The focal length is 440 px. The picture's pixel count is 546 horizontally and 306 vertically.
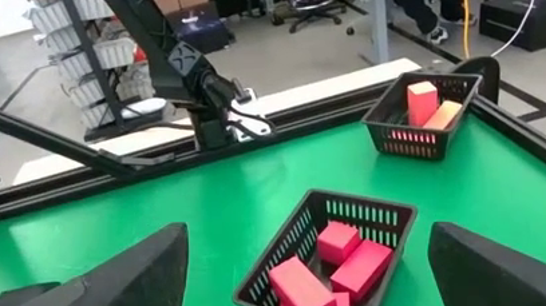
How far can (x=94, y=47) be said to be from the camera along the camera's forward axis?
2553mm

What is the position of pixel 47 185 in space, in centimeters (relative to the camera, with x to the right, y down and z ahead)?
(-34.6, 4.9, 65.4)

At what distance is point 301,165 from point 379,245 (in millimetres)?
202

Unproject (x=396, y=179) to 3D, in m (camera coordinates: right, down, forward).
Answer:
(0.148, 0.032, 0.520)

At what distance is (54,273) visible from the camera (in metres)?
0.497

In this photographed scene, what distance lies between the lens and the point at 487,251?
0.085 meters

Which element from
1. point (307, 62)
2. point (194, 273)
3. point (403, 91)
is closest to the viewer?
point (194, 273)

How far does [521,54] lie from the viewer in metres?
2.678

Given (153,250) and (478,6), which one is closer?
(153,250)

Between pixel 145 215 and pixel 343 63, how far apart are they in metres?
2.736

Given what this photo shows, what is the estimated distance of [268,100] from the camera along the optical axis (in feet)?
2.589

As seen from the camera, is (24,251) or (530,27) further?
(530,27)

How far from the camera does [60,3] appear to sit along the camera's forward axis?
2.420 meters

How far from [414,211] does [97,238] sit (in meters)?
0.383

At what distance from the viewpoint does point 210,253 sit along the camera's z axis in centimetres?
47.4

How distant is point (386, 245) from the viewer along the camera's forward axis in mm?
421

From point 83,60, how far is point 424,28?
89.54 inches

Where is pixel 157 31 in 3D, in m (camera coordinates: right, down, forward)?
(-0.144, -0.151, 0.540)

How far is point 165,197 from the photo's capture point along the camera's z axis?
589 mm

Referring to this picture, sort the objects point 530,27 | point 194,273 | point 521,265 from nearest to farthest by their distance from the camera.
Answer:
point 521,265
point 194,273
point 530,27

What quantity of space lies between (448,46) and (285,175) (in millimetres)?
2751

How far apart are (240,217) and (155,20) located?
26.4cm

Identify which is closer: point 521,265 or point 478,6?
point 521,265
